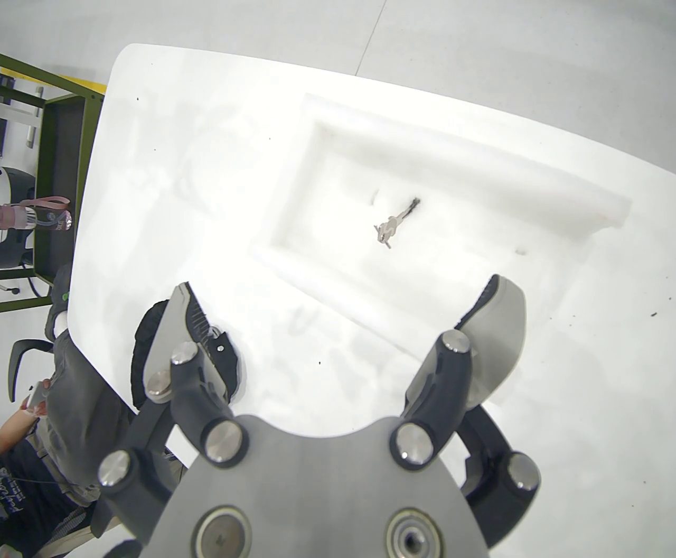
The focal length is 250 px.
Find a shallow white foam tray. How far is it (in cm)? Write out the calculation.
Location: (491, 212)
Endpoints: (274, 190), (564, 289)
Span in pixels = √((564 − 274)² + (289 − 190)²) = 306 px
Physical span ≈ 26.2 cm
Distance = focal length × physical span ÷ span in pixels = 250 × 26.2 ÷ 306 = 21.4 cm
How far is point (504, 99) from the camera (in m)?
0.672
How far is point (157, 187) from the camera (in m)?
0.367
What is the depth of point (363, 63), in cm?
80.3
